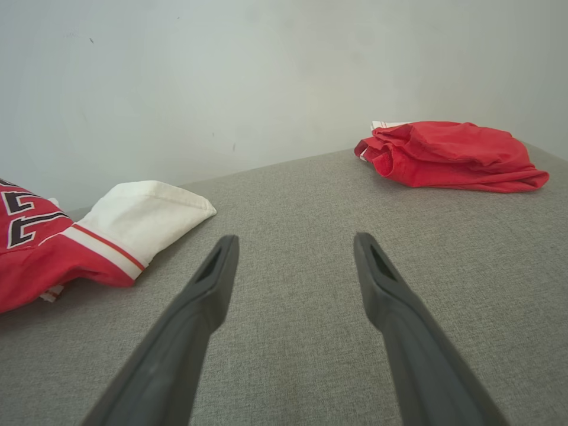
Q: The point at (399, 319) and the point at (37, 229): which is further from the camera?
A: That would be the point at (37, 229).
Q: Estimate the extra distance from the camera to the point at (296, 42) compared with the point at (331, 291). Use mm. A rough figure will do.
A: Depth difference is 298 mm.
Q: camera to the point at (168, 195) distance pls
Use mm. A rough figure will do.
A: 281 mm or so.
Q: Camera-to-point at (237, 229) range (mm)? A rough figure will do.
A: About 297 mm from the camera.
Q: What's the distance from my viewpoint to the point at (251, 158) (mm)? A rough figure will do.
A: 613 mm or so.
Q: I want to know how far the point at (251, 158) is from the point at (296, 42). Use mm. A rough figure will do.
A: It's about 232 mm.
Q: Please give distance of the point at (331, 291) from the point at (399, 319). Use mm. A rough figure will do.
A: Just about 141 mm.
